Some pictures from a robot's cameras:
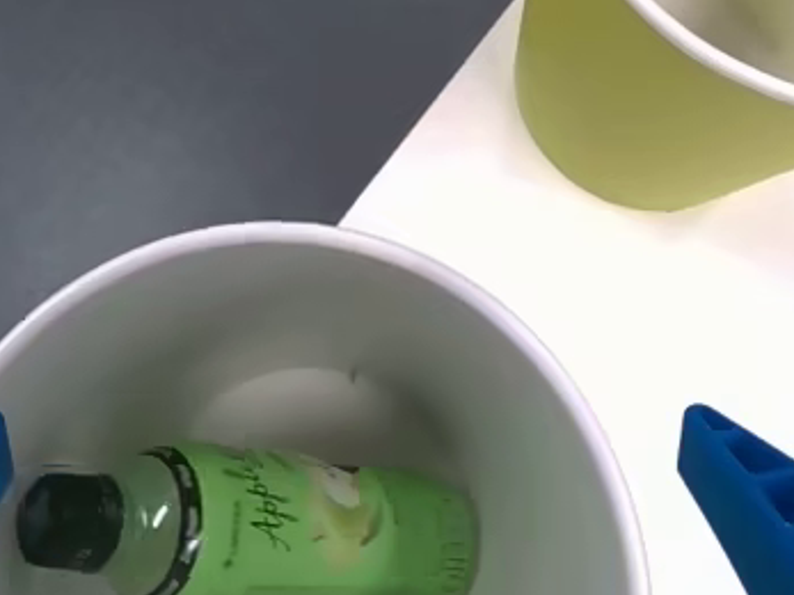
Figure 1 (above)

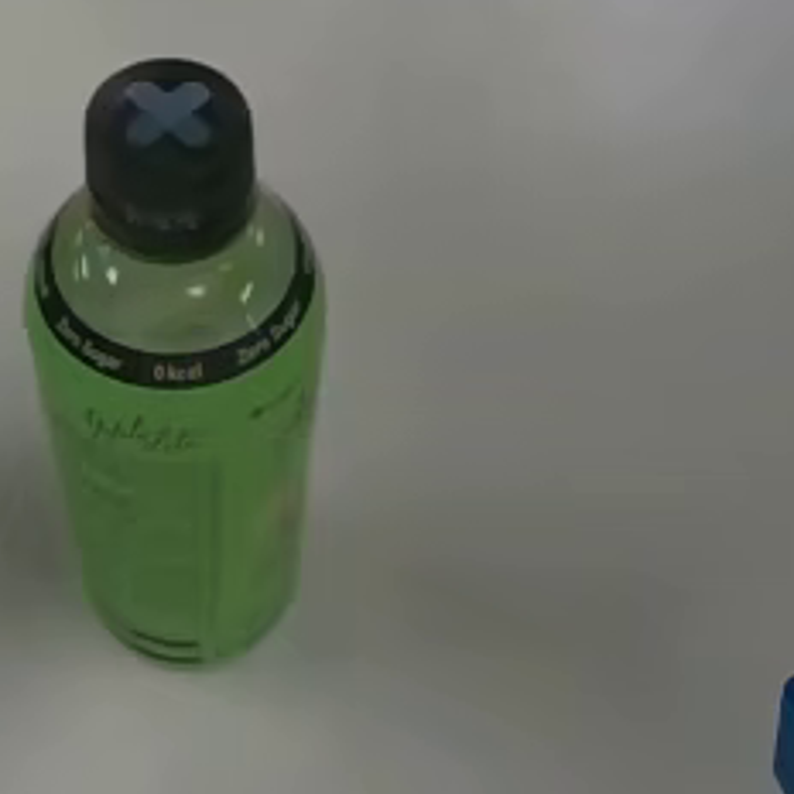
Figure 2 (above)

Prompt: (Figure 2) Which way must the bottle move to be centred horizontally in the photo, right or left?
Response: right

